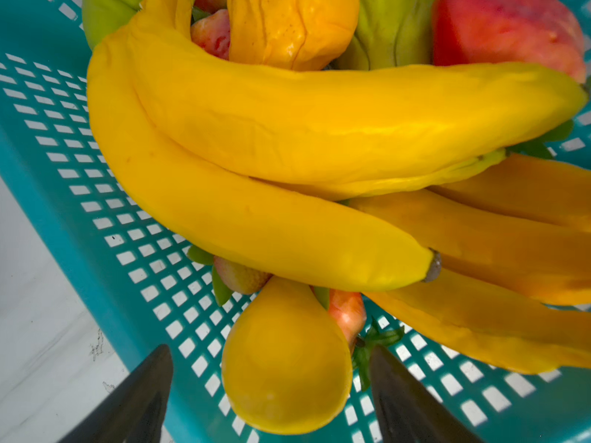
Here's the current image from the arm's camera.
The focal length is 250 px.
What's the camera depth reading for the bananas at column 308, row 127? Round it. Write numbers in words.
Eight centimetres.
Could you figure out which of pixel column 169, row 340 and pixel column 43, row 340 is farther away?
Pixel column 43, row 340.
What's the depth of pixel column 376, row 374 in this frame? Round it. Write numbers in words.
Nine centimetres.
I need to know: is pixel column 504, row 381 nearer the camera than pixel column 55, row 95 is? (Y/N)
Y.
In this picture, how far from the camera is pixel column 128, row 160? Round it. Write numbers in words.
Ten centimetres.
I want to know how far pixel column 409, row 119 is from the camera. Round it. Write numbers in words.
Eight centimetres.
